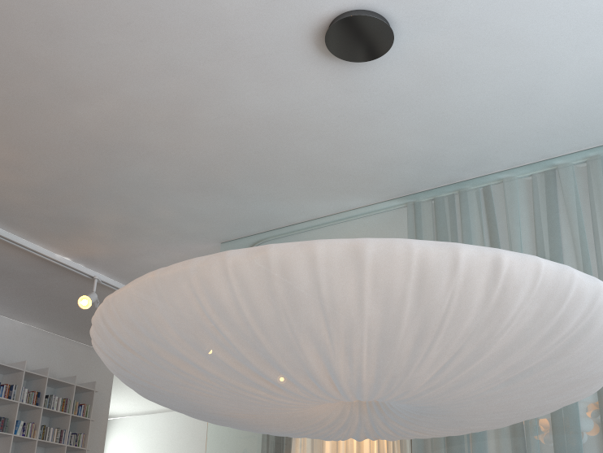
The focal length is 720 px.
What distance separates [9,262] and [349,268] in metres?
3.61

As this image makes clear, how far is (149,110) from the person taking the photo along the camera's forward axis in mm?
2986

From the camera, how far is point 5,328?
5.35m

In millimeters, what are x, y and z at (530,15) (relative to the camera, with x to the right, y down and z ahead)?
(769, -709, 2439)

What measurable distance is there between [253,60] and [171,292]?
1.42 m

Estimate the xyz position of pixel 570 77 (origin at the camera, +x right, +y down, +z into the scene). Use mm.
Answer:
(1017, -560, 2724)

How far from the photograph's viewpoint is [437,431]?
2.07 meters

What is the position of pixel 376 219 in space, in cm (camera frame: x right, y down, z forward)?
(38, -4, 361)

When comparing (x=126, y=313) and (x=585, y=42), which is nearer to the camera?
(x=126, y=313)

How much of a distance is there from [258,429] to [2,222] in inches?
95.9

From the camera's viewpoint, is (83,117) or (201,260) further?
(83,117)

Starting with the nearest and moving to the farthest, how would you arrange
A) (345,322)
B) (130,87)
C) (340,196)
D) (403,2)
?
1. (345,322)
2. (403,2)
3. (130,87)
4. (340,196)

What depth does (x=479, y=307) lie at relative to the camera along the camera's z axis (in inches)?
55.4

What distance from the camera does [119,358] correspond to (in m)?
1.78

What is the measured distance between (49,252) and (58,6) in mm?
2124

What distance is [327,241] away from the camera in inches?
54.2

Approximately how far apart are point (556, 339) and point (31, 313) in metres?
4.56

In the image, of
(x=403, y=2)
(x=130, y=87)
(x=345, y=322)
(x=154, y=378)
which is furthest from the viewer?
(x=130, y=87)

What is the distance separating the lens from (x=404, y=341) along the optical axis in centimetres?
146

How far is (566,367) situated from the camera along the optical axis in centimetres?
162

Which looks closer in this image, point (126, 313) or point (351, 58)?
point (126, 313)

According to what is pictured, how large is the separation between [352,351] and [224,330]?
0.89 feet

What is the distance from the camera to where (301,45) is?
2611mm
